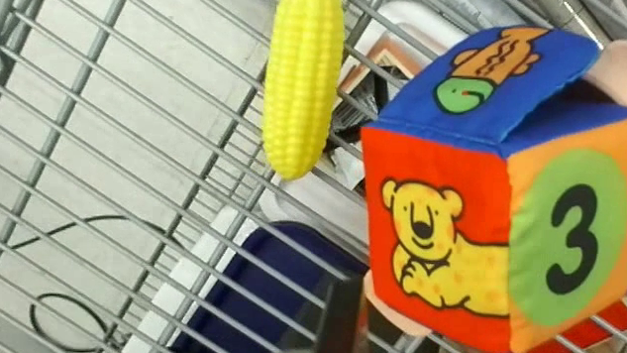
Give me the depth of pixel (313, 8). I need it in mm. Looks like 326 millimetres.
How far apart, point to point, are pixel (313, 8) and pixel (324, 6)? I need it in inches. Roughly 0.2 inches.
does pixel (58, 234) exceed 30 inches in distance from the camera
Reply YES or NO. YES
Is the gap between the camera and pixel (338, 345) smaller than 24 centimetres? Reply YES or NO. YES
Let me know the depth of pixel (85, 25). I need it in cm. Somewhere near 114.7 centimetres.
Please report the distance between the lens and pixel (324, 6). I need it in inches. Around 12.9 inches.
